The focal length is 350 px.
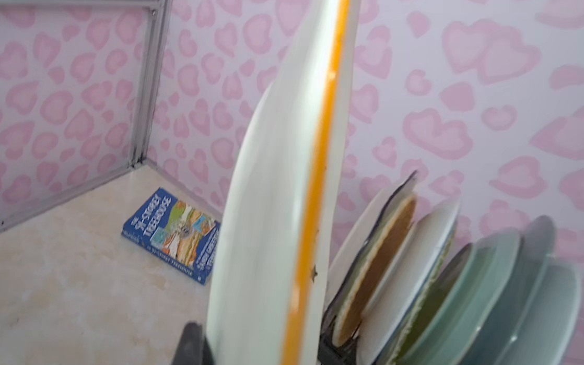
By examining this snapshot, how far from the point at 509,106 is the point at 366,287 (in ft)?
1.24

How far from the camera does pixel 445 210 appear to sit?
0.35 meters

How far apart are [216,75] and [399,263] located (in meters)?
0.55

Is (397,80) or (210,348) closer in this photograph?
(210,348)

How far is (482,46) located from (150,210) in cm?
63.9

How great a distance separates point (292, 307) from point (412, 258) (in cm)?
28.4

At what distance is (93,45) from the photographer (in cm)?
63.0

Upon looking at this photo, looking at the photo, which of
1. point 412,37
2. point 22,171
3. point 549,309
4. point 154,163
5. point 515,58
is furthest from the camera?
point 154,163

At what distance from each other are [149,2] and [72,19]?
0.545ft

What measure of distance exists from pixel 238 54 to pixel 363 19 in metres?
0.25

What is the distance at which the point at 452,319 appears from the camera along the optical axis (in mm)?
323

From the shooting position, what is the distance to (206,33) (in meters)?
0.72

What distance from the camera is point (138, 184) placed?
79.9 centimetres

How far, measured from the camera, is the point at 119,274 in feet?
1.98

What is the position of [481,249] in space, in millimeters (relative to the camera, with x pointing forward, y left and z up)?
(351, -158, -51)

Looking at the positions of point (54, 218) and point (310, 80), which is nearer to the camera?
point (310, 80)

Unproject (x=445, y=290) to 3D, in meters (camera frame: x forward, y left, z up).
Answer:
(0.347, -0.126, -0.084)

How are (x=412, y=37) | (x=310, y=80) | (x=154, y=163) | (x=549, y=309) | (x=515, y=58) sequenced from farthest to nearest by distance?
(x=154, y=163) > (x=412, y=37) > (x=515, y=58) > (x=549, y=309) > (x=310, y=80)

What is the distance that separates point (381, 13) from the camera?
59.0 centimetres

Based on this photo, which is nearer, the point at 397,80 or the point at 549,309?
the point at 549,309

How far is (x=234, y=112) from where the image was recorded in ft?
2.47

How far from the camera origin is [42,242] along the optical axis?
0.58 metres

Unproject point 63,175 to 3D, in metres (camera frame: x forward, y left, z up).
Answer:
(0.729, 0.527, 0.012)
